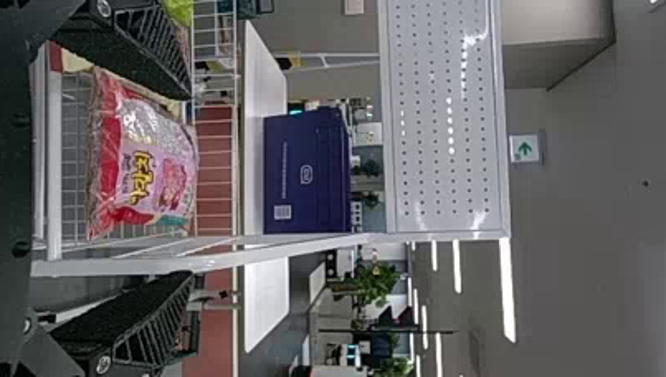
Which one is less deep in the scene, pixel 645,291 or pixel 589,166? pixel 645,291
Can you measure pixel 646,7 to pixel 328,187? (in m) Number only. 1.96
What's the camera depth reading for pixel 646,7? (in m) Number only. 1.85
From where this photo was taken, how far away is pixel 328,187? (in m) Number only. 1.39
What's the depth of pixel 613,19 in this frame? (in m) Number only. 2.08
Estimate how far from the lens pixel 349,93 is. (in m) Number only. 2.81
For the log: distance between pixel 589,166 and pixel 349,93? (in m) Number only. 1.75
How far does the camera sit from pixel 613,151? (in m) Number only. 2.14
